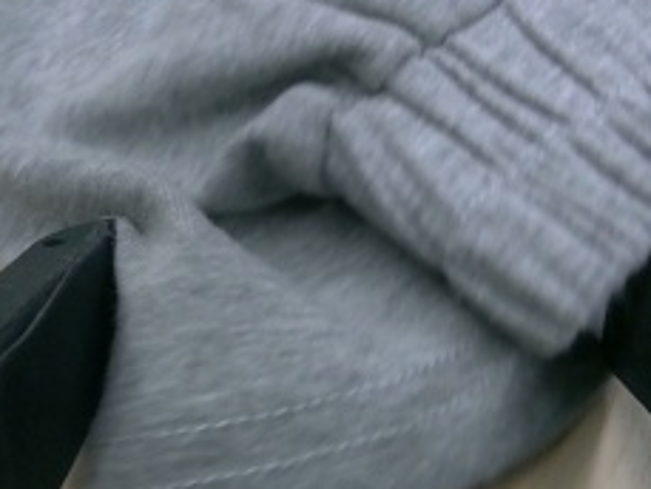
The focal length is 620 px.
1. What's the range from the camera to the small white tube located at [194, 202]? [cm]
not in frame
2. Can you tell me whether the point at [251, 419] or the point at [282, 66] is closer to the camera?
point at [251, 419]
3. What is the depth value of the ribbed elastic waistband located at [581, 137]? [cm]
9.1
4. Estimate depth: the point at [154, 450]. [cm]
7.5
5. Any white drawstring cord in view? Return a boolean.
false
